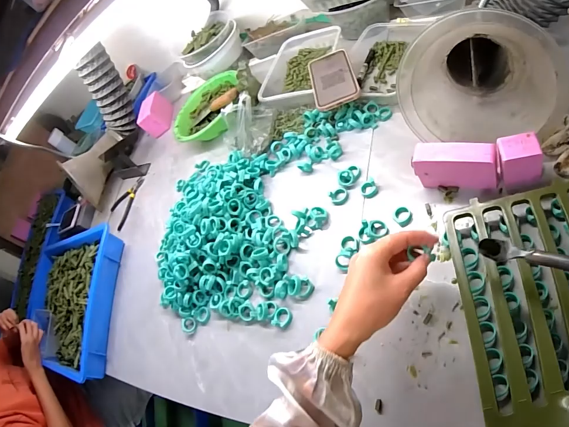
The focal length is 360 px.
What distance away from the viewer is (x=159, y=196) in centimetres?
87.4

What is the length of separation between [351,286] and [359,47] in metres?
0.539

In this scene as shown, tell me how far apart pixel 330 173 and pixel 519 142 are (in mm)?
306

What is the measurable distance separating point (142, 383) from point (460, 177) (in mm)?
693

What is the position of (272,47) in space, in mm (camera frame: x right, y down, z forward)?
(-61, -431, 882)

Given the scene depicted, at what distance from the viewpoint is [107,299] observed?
2.639 ft

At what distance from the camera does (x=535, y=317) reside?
30.2cm

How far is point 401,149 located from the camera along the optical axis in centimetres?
53.5

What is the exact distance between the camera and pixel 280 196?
25.15 inches

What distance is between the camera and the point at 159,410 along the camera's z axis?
62.47 inches

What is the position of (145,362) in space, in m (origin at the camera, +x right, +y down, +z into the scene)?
(-0.306, 0.279, 0.663)

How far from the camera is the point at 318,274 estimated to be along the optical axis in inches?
20.69

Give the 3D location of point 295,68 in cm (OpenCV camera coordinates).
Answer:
(0.7, -32.7, 77.9)

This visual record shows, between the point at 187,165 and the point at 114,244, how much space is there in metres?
0.275

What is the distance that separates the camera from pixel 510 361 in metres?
0.296

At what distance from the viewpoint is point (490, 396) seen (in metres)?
0.292

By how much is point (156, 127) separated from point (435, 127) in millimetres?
794
